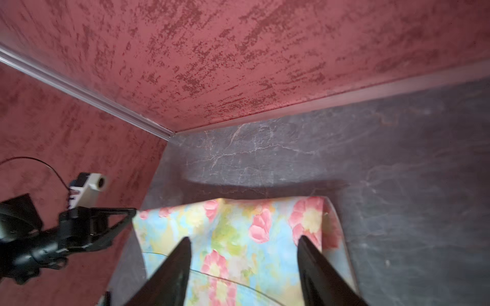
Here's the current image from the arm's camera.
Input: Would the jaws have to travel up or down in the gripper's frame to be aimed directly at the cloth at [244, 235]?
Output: It's down in the gripper's frame.
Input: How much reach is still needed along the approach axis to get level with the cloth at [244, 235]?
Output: Looks like 7.9 centimeters.
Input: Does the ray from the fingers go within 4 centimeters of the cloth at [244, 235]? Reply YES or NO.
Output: NO
